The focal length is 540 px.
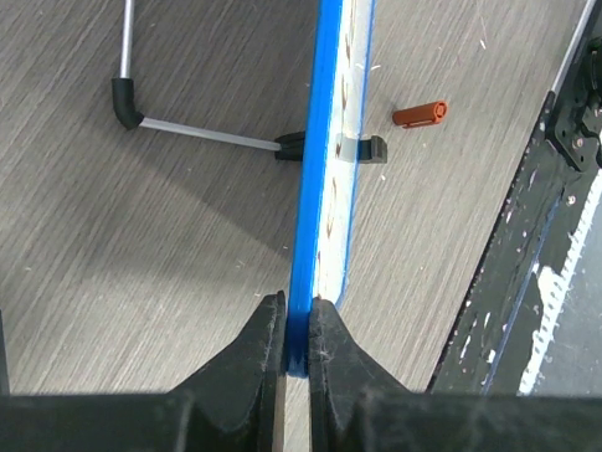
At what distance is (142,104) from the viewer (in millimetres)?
285

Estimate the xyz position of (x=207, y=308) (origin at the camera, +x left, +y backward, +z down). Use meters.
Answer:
(0.053, -0.308, 0.048)

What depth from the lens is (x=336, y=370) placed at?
0.296ft

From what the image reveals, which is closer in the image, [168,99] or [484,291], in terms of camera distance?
[168,99]

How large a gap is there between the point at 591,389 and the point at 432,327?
0.861 feet

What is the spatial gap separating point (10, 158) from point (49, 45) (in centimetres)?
5.8

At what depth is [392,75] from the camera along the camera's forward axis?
38.8 centimetres

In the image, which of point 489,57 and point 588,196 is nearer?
point 489,57

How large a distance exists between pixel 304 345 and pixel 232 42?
251mm

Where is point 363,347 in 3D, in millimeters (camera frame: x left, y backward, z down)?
(-44, -377, 86)

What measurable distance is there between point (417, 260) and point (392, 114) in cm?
11.0

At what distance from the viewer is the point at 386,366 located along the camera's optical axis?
39.0 cm

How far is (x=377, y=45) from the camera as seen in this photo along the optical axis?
38.0 cm

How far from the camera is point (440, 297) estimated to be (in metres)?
0.42

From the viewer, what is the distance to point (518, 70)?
0.47 metres

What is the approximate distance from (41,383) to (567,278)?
472mm

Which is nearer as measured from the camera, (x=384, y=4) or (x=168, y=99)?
(x=168, y=99)

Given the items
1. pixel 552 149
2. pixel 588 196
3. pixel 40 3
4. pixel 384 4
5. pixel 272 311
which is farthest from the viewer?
pixel 588 196

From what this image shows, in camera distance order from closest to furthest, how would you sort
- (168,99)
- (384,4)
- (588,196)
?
1. (168,99)
2. (384,4)
3. (588,196)

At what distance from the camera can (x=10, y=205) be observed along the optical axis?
250mm

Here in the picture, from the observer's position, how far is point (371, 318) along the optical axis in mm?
381

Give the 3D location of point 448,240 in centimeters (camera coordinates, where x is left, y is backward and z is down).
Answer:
(-11.8, -42.7, 1.2)

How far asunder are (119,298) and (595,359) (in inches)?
19.81
